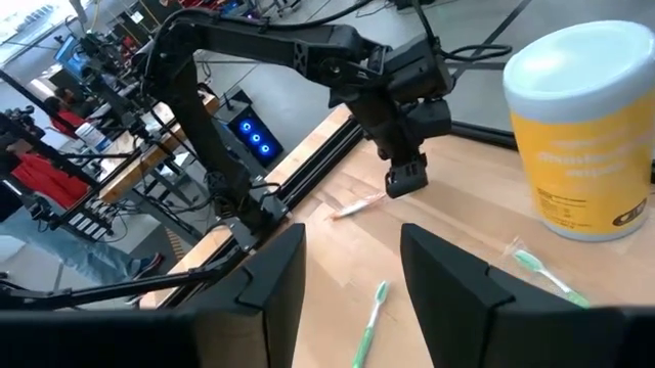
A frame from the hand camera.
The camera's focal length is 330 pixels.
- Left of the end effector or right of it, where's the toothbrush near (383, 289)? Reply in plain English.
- To center on the toothbrush near (383, 289), the arm must translate right.
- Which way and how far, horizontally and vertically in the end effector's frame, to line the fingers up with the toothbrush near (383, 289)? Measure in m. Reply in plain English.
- The in-plane displacement from the gripper axis to the toothbrush near (383, 289) amounts to 0.070 metres right and 0.252 metres down.
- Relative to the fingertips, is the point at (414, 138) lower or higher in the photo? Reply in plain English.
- In the photo, the point at (414, 138) appears higher than the fingertips.
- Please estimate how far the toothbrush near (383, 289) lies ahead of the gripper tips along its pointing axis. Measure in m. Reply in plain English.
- The axial distance from the jaws to the toothbrush near (383, 289) is 0.289 metres.
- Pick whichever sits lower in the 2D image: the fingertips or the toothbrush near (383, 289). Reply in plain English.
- The toothbrush near (383, 289) is lower in the 2D image.
